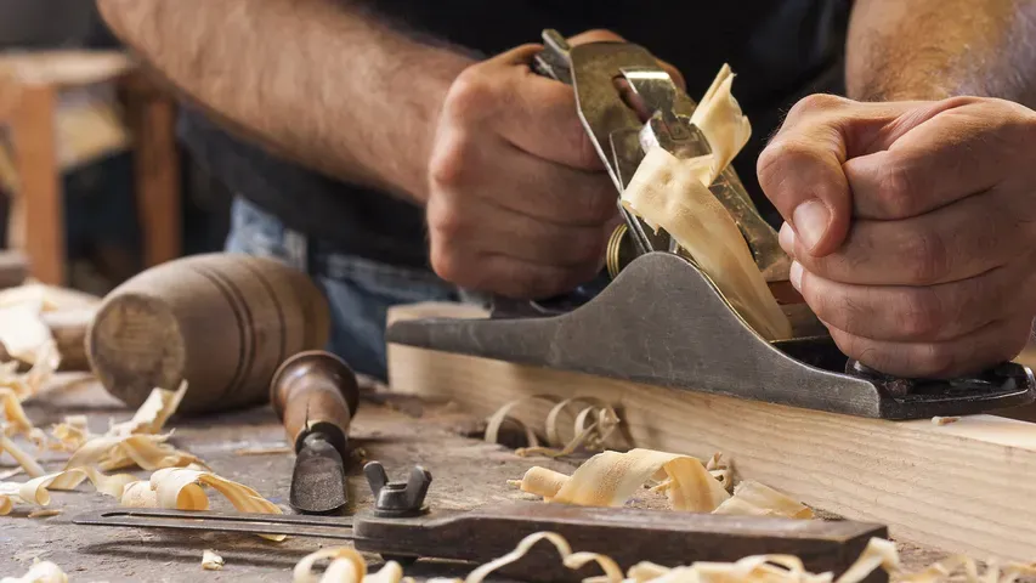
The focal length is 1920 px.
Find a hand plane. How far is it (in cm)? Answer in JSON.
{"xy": [678, 293], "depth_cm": 71.0}
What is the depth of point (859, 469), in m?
0.660
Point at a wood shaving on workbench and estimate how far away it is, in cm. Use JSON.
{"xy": [669, 477], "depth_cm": 67.6}
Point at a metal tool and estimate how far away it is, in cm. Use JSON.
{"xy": [316, 426], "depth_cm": 72.9}
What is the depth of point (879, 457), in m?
0.653
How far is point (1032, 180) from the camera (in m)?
0.641
